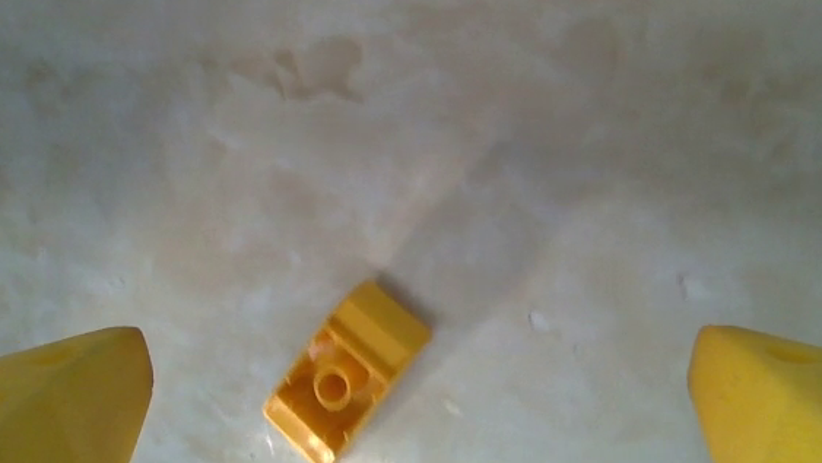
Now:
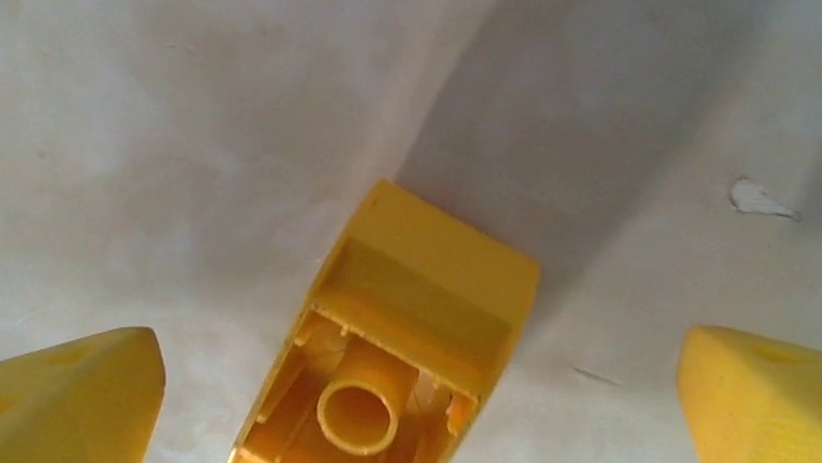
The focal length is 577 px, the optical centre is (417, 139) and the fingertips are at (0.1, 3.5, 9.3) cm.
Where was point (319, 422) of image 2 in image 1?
[313, 388]
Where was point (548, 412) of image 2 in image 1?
[431, 422]
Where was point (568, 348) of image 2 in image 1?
[445, 385]
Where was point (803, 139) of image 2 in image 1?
[562, 296]
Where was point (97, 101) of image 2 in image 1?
[240, 216]
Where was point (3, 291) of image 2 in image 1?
[163, 305]
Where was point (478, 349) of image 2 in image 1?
[393, 363]
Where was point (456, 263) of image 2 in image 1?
[391, 321]
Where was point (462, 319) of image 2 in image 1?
[389, 347]
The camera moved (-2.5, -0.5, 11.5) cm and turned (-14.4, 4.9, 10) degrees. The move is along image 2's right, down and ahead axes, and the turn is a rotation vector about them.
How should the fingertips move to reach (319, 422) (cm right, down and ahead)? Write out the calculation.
Match in image 1: (313, 388)
Lens distortion: small
Corrected for the turn = (313, 388) rotated by (14.4, -4.9, -10) degrees = (301, 250)
Shift in y = 250 − 422 = -172 px
Pixels from centre = 250 − 139 = 111 px
Depth = (focal length × move down − pixels from centre × move ahead) / shift = (577 × (-0.5) − 111 × 11.5) / (-172) = (-288.5 − 1276.5) / (-172) = -1565 / (-172) = 9.1 cm
Right of the camera = (x − centre x) × depth / focal length = (319 − 417) × 9.1 / 577 = -1.5 cm
Down from the camera = (y − centre y) × depth / focal length = (422 − 139) × 9.1 / 577 = 4.5 cm
From the fingertips = (right, down, depth) − fingertips = (-1.5, 4.5, 9.1) − (0.1, 3.5, 9.3) = (-1.6, 1.0, -0.2) cm
Between the fingers? yes
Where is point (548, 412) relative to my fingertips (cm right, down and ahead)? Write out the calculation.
Match in image 1: (431, 422)
Lens distortion: small
Corrected for the turn = (431, 422) rotated by (14.4, -4.9, -10) degrees = (415, 257)
Shift in y = 257 − 412 = -155 px
Pixels from centre = 257 − 139 = 118 px
Depth = (focal length × move down − pixels from centre × move ahead) / shift = (577 × (-0.5) − 118 × 11.5) / (-155) = (-288.5 − 1357) / (-155) = -1645.5 / (-155) = 10.6 cm
Right of the camera = (x − centre x) × depth / focal length = (548 − 417) × 10.6 / 577 = 2.4 cm
Down from the camera = (y − centre y) × depth / focal length = (412 − 139) × 10.6 / 577 = 5.0 cm
From the fingertips = (right, down, depth) − fingertips = (2.4, 5.0, 10.6) − (0.1, 3.5, 9.3) = (2.3, 1.5, 1.3) cm
Between the fingers? no
